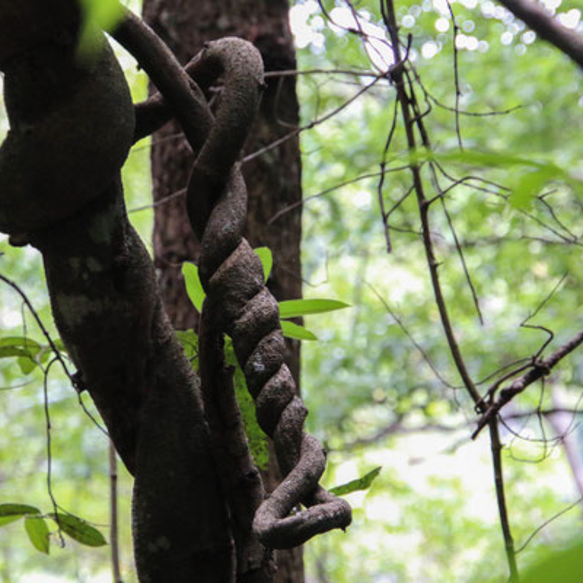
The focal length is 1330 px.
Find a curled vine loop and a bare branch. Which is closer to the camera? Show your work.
Curled vine loop: at (244, 274), depth ≈ 141.1 cm
Bare branch: at (573, 341), depth ≈ 183.8 cm
Depths: 141.1 < 183.8
Closer: curled vine loop
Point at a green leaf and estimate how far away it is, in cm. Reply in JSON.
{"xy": [248, 413], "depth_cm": 167.3}
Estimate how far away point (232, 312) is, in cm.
140.3
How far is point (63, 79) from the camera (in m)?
1.39
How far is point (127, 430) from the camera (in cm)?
151.0
